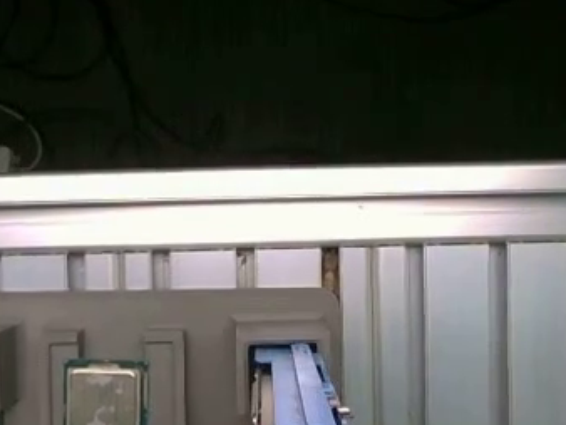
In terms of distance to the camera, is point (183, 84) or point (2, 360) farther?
point (183, 84)

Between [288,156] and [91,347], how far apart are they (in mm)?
869

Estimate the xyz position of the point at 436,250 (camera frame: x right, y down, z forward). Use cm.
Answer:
(7.3, 1.8, 31.7)

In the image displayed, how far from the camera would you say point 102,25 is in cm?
113.9

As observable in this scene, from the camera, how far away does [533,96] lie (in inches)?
46.05

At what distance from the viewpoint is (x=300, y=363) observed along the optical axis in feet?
0.744

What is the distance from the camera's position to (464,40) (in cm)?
116.5

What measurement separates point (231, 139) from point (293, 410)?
3.216 feet

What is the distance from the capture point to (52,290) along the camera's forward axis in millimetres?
301

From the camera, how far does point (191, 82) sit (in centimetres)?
114.2

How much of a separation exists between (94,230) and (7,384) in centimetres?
7.9

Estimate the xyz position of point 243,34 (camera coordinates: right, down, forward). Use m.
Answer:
(-0.068, -0.304, 1.146)

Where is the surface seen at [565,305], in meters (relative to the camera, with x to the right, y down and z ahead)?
(0.135, 0.045, 0.319)

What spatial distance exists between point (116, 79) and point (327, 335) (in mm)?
942

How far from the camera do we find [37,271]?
307 millimetres

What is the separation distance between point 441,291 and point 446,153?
87.9 centimetres

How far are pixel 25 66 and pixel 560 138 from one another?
93.4cm

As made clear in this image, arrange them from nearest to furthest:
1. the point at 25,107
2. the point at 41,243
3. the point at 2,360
the point at 2,360
the point at 41,243
the point at 25,107

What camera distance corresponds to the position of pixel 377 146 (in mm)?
1153

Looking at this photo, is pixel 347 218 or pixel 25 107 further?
pixel 25 107

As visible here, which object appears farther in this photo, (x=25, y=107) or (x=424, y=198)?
(x=25, y=107)

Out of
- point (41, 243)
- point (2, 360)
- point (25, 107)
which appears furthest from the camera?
point (25, 107)

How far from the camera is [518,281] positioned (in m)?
0.318
